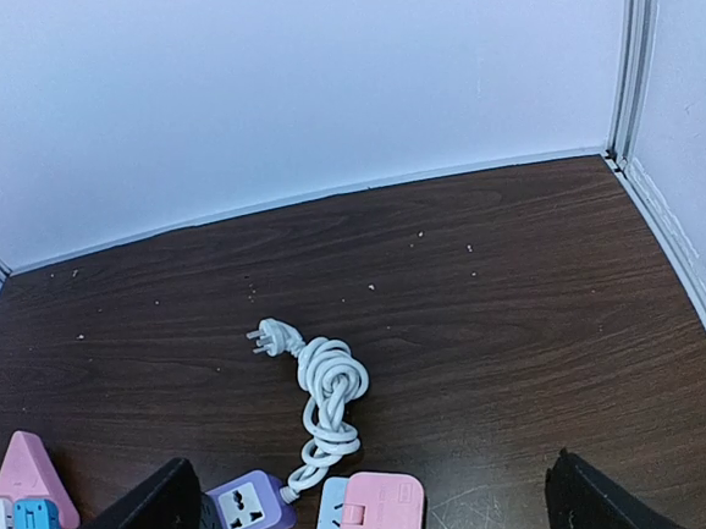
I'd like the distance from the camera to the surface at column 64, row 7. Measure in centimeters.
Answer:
~34.5 centimeters.
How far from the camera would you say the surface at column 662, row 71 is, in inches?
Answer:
~14.0 inches.
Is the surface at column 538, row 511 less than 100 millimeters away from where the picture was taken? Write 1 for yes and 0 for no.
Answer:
0
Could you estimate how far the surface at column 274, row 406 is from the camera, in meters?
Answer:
~0.367 meters.
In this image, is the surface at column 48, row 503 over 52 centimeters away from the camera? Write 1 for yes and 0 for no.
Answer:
0
